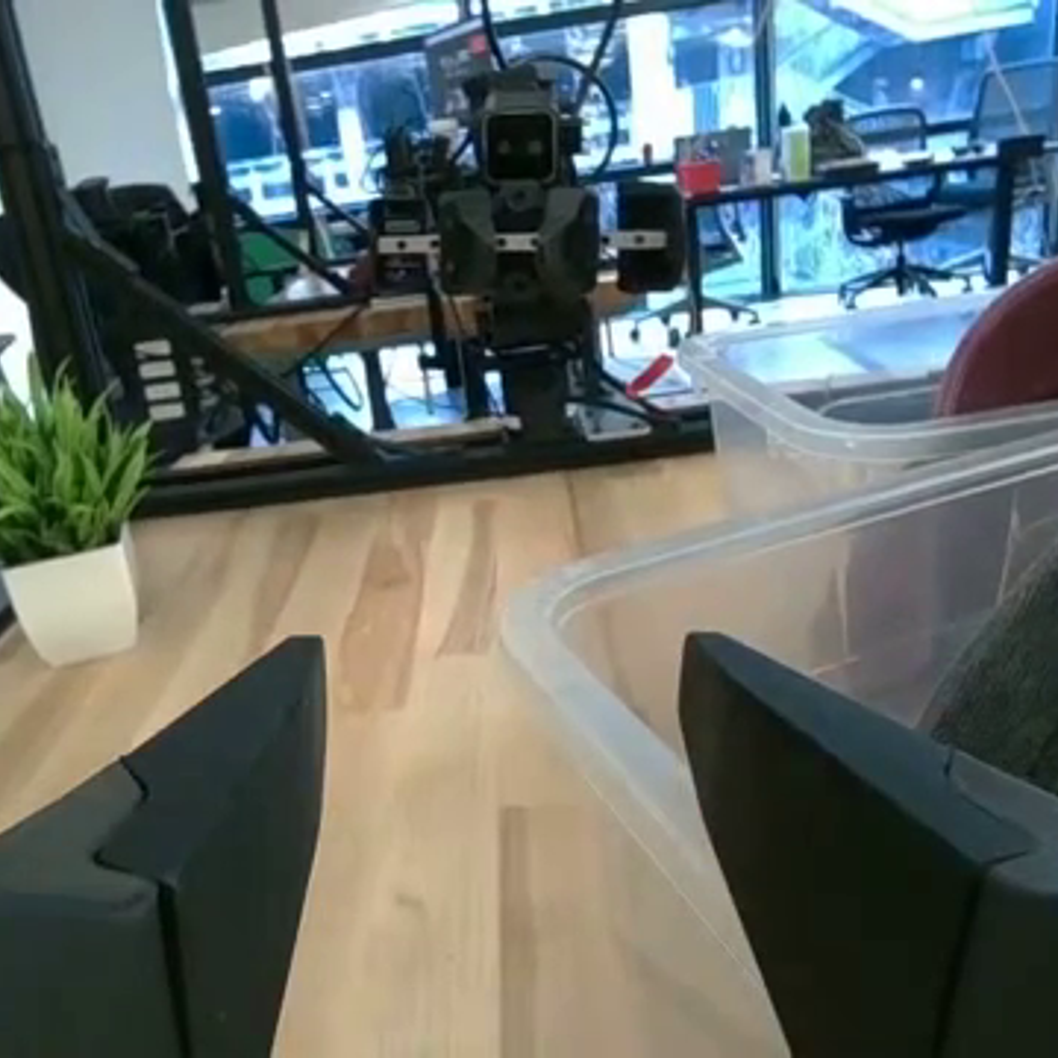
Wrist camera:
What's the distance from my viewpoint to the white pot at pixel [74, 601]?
0.528 m
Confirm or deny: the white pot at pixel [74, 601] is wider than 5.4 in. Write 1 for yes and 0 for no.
0
